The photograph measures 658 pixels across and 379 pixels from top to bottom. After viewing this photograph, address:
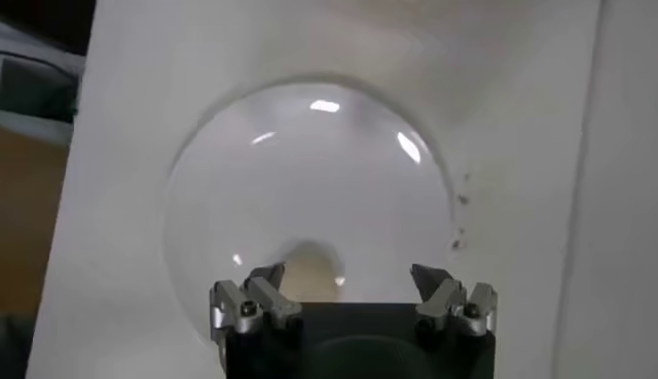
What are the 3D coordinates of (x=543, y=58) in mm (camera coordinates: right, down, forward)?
(266, -168, 422)

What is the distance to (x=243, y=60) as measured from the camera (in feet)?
1.227

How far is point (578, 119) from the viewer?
16.85 inches

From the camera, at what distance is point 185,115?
36.6 cm

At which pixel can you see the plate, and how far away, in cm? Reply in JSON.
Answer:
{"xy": [309, 175], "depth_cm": 37.8}

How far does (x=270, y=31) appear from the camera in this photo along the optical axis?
14.88 inches

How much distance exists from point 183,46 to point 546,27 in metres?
0.441

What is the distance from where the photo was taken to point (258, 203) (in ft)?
1.219

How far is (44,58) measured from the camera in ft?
2.638

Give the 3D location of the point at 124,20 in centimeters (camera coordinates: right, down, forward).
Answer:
(-22.4, -18.3, 35.9)

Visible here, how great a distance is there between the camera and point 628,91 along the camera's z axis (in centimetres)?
39.1

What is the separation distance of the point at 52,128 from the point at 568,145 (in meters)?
1.084

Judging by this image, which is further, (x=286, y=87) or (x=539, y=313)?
(x=539, y=313)

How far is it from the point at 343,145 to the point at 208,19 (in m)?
0.205

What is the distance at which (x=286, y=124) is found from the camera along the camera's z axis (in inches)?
14.36

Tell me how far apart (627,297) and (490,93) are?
26.6cm

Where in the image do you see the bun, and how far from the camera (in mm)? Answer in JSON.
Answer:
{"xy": [305, 276], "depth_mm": 378}

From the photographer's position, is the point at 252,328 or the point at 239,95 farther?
the point at 239,95
